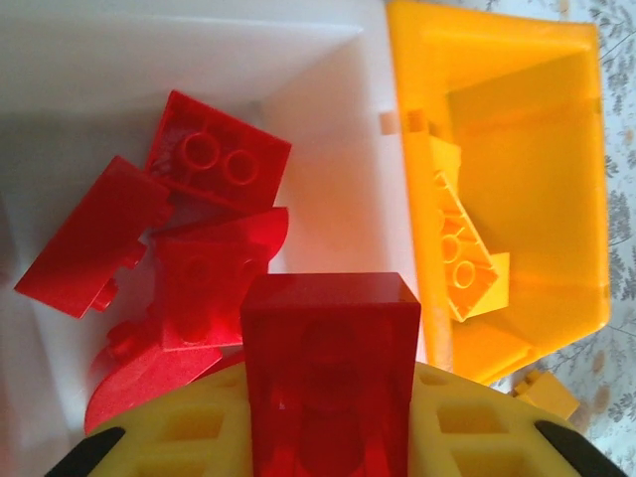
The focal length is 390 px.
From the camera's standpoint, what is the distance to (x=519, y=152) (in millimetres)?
203

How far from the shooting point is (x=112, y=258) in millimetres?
120

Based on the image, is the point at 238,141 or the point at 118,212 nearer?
the point at 118,212

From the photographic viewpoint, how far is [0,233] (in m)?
0.125

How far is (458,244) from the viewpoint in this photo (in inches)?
6.94

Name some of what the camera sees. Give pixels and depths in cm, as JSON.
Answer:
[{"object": "white bin", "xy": [200, 51], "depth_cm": 10.1}, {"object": "loose red bricks", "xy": [214, 160], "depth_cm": 14.1}]

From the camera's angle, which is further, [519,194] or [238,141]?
[519,194]

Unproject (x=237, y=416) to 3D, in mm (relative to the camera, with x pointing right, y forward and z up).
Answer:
(-15, 67, -31)

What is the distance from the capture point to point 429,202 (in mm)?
122

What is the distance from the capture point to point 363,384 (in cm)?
7.3

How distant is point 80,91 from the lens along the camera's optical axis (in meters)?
0.116

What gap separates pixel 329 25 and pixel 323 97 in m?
0.029

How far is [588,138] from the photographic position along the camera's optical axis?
0.176 metres

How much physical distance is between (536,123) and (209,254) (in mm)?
171

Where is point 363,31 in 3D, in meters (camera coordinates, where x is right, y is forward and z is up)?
(0.012, 0.107, 0.058)

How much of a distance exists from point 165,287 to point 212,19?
76mm

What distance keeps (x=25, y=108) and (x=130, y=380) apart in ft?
0.305
